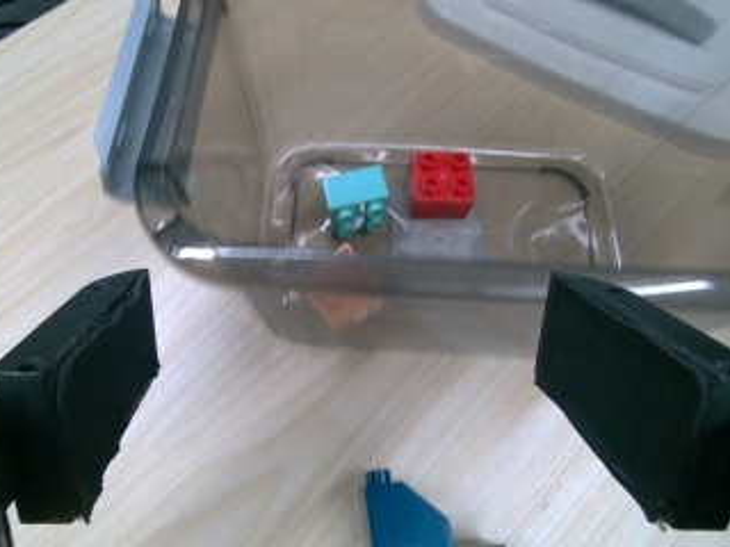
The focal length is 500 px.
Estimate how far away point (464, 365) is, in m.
0.25
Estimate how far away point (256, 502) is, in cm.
22.9
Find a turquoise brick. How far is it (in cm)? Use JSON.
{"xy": [359, 199], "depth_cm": 25.3}
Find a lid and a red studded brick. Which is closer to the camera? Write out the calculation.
Lid: at (619, 69), depth ~ 31.2 cm
Red studded brick: at (443, 183), depth ~ 26.8 cm
Compare the depths: 26.8 < 31.2
Answer: red studded brick
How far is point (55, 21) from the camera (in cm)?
37.0
